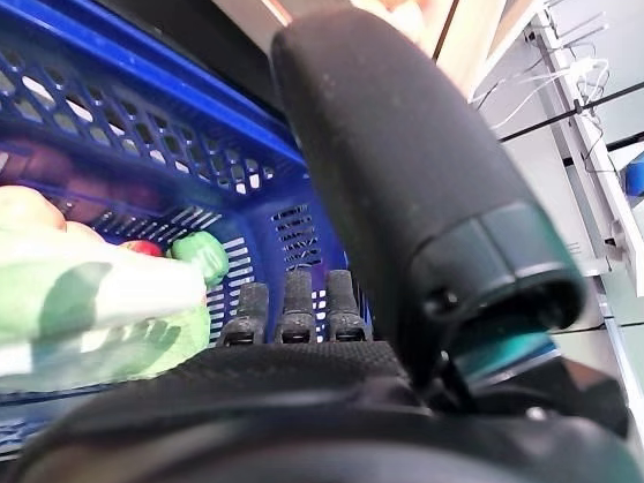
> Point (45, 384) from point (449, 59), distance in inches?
about 21.4 inches
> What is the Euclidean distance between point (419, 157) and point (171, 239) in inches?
about 19.7 inches
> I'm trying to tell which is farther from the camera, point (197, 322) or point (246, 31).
point (197, 322)
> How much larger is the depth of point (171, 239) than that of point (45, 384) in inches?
about 6.2 inches
